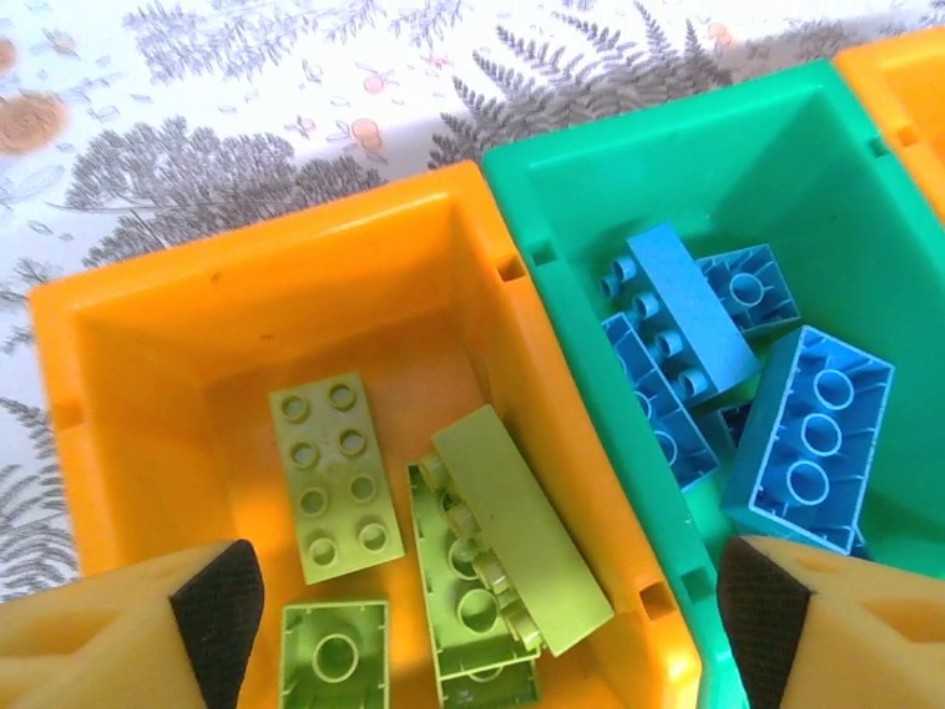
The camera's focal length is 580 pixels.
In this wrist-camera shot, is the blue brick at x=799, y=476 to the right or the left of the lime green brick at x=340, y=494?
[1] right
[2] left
[1]
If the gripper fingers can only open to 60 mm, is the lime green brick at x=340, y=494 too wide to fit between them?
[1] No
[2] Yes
[1]
